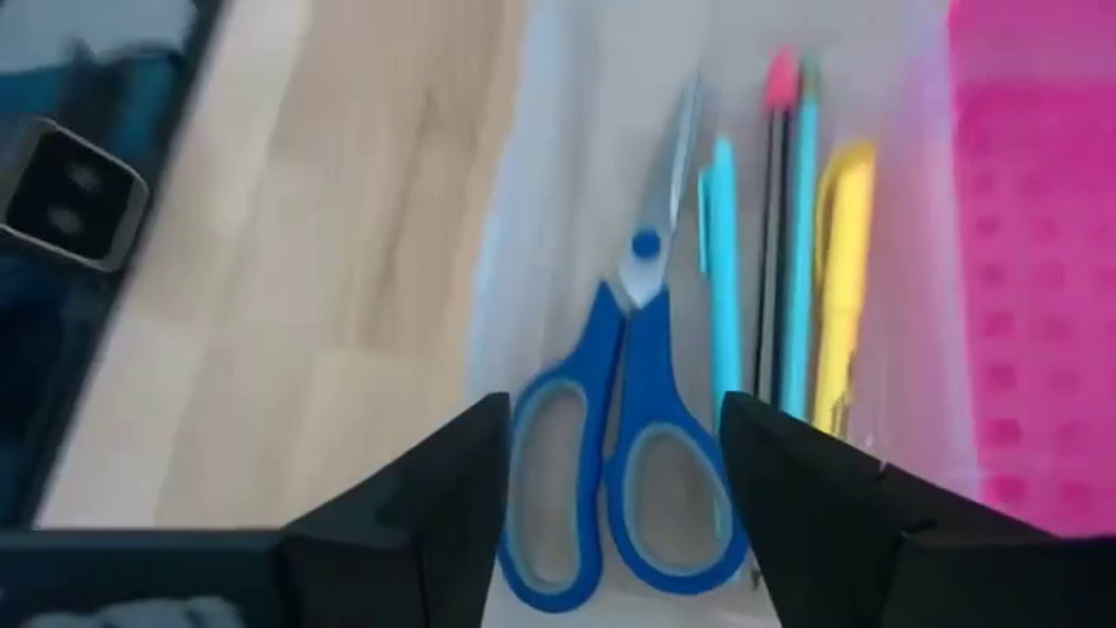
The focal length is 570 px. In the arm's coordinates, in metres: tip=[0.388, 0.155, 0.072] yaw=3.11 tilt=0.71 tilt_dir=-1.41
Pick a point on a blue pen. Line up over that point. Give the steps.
Blue pen: pixel (799, 269)
Spot straight below the gripper: (630, 449)
Error right in the picture ≈ 0.055 m
Error up in the picture ≈ 0.056 m
Picture right, in the arm's axes = (cos(yaw), sin(yaw)) = (cos(3.11), sin(3.11)) = (-1.000, 0.032)
Picture up, in the arm's axes = (-sin(yaw), cos(yaw)) = (-0.032, -1.000)
Move = error right × picture right + error up × picture up = 0.055 × (-1.000, 0.032) + 0.056 × (-0.032, -1.000) = (-0.057, -0.054) m
Target = tip + move = (0.388, 0.155) + (-0.057, -0.054) = (0.331, 0.101) m
Length of the move = √((-0.057)² + (-0.054)²) = 0.079 m
Lined up before the move (within 0.02 m)? 0.079 ≥ 0.02, so no
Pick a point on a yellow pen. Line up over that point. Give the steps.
Yellow pen: pixel (846, 185)
Spot straight below the gripper: (630, 449)
Error right in the picture ≈ 0.073 m
Error up in the picture ≈ 0.082 m
Picture right, in the arm's axes = (cos(yaw), sin(yaw)) = (cos(3.11), sin(3.11)) = (-1.000, 0.032)
Picture up, in the arm's axes = (-sin(yaw), cos(yaw)) = (-0.032, -1.000)
Move = error right × picture right + error up × picture up = 0.073 × (-1.000, 0.032) + 0.082 × (-0.032, -1.000) = (-0.076, -0.080) m
Target = tip + move = (0.388, 0.155) + (-0.076, -0.080) = (0.312, 0.075) m
Length of the move = √((-0.076)² + (-0.080)²) = 0.110 m
Lined up before the move (within 0.02 m)? 0.110 ≥ 0.02, so no
